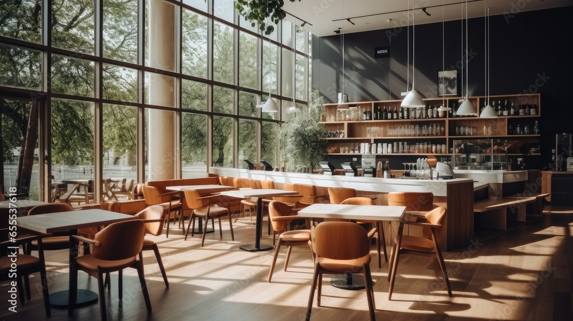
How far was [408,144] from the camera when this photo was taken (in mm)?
11648

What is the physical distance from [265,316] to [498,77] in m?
9.77

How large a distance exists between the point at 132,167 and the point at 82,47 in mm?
2395

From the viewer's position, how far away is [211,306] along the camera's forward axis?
379 cm

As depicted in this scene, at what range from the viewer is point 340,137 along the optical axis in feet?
40.7

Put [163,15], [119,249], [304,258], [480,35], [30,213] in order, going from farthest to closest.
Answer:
[480,35] → [163,15] → [304,258] → [30,213] → [119,249]

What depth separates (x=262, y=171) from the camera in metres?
8.72

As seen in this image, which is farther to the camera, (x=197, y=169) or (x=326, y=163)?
(x=197, y=169)

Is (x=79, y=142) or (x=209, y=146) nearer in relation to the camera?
(x=79, y=142)

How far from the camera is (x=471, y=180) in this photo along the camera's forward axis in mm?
6305

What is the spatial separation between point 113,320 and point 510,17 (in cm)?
1133

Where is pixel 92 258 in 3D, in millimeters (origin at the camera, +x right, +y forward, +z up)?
(-1746, 3646, -879)

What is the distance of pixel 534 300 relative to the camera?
3961 mm

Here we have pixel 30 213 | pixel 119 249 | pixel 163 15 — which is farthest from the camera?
pixel 163 15

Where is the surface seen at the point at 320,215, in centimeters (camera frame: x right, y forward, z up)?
(33, 402, -55)

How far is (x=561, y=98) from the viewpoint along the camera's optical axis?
10086 millimetres

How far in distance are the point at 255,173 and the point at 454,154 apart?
4.15 metres

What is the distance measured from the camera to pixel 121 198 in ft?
25.6

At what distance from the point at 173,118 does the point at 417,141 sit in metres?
6.74

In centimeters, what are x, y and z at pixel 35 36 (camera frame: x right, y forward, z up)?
(-397, 641, 195)

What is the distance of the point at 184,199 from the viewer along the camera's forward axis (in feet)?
27.1

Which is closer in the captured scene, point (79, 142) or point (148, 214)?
point (148, 214)

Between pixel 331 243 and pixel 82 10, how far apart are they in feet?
20.9
